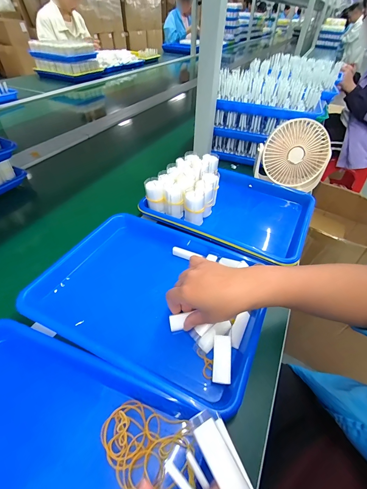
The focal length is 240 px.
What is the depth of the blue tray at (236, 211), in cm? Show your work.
Opposite edges: (140, 200), (302, 250)
Physical span ≈ 38.5 cm
Span in the image = √((302 - 140)² + (250 - 200)²) = 170 px
Depth = focal length × physical span / span in the image = 240 × 38.5 / 170 = 54.4 cm
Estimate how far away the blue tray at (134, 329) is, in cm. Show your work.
Opposite edges: (21, 291), (239, 408)
Physical span ≈ 40.7 cm
Span in the image = √((239 - 21)² + (408 - 291)²) = 247 px
Depth = focal length × physical span / span in the image = 240 × 40.7 / 247 = 39.5 cm
